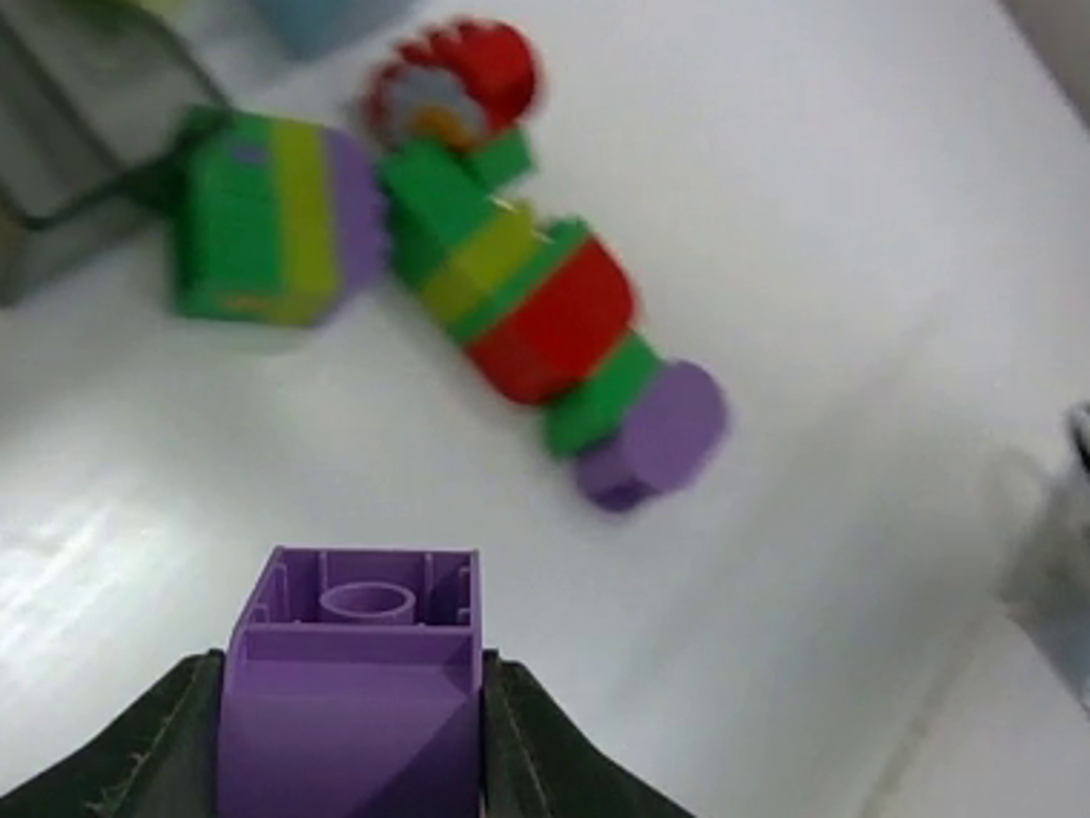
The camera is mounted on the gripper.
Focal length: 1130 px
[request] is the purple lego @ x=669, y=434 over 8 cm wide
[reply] No.
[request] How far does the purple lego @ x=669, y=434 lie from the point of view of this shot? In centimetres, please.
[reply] 43.5 cm.
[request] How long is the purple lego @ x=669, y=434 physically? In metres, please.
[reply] 0.067 m.
